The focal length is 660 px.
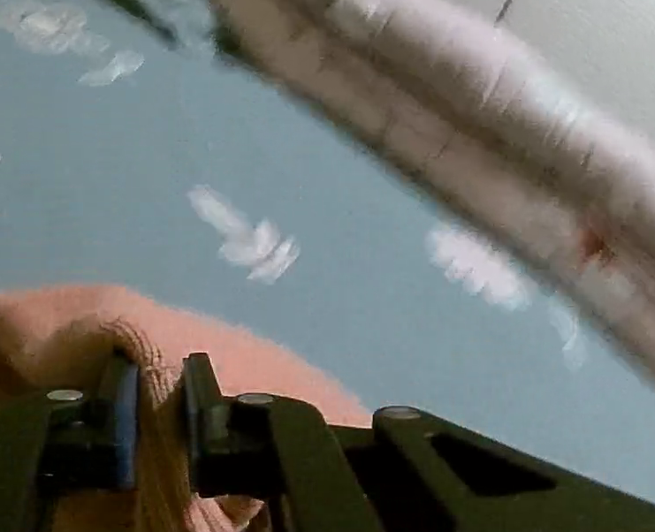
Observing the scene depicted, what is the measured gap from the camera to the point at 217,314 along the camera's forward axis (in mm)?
460

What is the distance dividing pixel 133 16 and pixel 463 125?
467mm

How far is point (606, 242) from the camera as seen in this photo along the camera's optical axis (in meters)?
0.783

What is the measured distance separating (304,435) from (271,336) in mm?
388

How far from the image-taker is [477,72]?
78.6 centimetres

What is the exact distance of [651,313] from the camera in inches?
30.38

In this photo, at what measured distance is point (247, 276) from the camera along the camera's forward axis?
0.514m

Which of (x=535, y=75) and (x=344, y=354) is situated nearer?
(x=344, y=354)

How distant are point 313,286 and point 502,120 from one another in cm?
38.9

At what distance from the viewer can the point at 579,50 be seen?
2.044 metres

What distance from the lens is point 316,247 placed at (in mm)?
598

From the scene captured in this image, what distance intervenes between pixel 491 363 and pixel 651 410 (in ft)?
0.906

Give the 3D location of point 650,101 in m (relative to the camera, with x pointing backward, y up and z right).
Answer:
(-2.006, 0.520, 1.134)

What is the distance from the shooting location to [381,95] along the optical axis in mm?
832

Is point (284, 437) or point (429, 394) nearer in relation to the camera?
point (284, 437)

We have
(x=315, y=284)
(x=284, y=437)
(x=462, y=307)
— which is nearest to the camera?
(x=284, y=437)

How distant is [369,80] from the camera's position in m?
0.833

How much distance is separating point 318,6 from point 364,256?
0.380m

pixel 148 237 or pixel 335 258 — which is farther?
pixel 335 258

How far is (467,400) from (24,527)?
1.664 ft

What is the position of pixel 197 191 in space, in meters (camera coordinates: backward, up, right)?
(-0.568, 0.066, -0.114)

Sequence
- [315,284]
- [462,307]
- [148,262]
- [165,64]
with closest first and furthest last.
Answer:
[148,262] < [315,284] < [462,307] < [165,64]

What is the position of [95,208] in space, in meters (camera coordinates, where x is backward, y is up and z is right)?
(-0.479, 0.044, -0.178)
